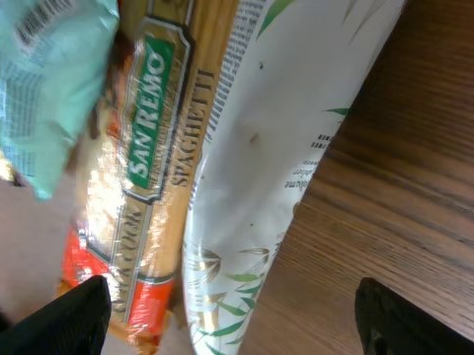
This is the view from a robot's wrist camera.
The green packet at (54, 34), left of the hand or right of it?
left

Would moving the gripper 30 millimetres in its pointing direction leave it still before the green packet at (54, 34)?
yes

